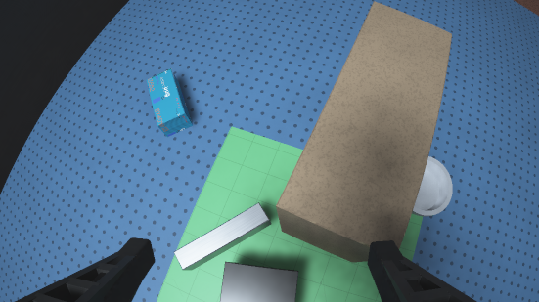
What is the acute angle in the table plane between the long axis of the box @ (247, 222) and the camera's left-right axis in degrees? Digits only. 31
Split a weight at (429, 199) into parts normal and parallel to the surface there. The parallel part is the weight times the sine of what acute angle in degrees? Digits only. 1
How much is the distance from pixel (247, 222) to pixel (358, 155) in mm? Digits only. 119
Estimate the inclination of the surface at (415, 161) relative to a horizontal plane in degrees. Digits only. 0
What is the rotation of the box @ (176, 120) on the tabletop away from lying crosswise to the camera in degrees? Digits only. 66
